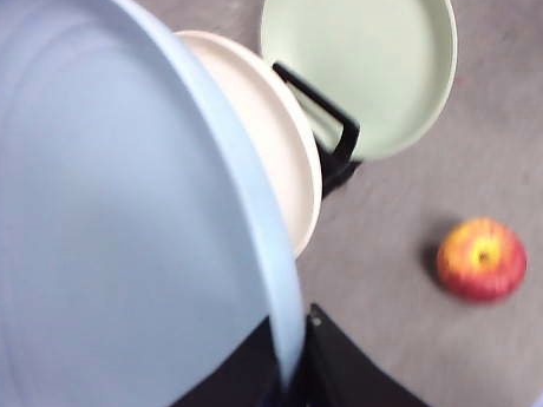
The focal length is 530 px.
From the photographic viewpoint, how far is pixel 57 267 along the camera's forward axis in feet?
0.651

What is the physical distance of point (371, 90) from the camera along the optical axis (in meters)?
0.487

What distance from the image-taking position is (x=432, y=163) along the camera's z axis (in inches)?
21.39

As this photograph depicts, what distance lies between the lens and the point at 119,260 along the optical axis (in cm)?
17.3

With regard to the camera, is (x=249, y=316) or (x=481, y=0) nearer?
(x=249, y=316)

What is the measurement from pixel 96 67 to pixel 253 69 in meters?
0.208

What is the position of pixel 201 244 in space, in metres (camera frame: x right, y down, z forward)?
(-0.019, 0.011, 0.145)

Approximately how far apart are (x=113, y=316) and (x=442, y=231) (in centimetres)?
39.7

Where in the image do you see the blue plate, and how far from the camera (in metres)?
(99,214), 0.176 metres

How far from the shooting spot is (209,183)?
0.459ft

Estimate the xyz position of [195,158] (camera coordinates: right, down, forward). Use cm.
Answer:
(-2.0, -1.2, 14.2)

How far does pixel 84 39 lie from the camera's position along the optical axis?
0.165 m

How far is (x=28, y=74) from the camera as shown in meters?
0.187

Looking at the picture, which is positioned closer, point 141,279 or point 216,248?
point 216,248

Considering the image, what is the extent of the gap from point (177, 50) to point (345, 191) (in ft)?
1.395

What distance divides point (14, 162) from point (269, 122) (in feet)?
0.653

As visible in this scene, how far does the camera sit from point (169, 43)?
118 millimetres

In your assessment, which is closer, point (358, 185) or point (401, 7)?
point (401, 7)
